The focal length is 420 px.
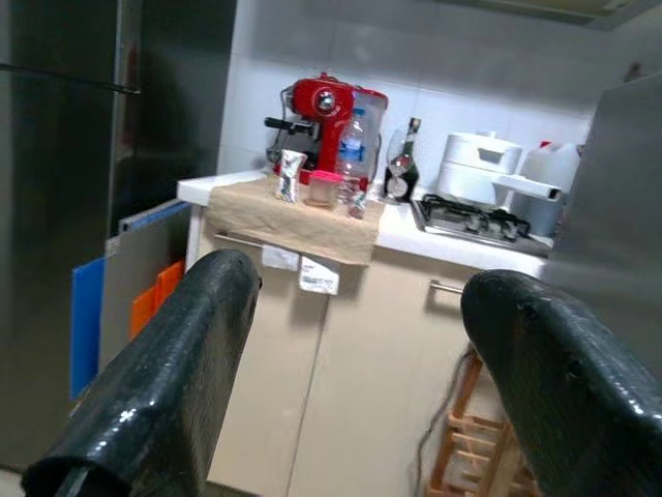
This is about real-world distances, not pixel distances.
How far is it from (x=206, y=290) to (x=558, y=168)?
1.18 m

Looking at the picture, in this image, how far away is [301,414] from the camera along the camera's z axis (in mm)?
921

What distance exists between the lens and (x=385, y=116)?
1.26 metres

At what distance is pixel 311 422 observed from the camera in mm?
923

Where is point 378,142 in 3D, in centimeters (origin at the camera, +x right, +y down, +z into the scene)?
(13.0, -28.5, 118.6)

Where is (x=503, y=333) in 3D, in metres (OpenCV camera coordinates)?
(0.035, 0.019, 0.086)

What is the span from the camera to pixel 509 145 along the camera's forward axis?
1.01 meters

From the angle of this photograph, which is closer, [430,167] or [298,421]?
[298,421]

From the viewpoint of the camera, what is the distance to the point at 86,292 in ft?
2.44

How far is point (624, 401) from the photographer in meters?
0.06

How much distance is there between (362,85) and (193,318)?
1.27m

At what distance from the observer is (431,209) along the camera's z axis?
1019 mm

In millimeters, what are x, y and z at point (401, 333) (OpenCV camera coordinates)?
(142, 184, 852)

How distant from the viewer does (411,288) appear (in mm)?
826

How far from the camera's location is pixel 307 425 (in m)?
0.92

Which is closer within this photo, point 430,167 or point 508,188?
point 508,188

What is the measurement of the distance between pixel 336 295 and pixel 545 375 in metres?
0.78

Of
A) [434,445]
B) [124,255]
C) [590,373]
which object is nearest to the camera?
[590,373]

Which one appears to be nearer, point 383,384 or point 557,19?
point 383,384

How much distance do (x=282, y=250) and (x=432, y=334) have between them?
13.64 inches

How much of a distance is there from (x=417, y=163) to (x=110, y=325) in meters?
0.93

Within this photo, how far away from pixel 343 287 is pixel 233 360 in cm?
75.7

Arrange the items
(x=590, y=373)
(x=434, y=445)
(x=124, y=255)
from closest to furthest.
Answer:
(x=590, y=373) < (x=124, y=255) < (x=434, y=445)
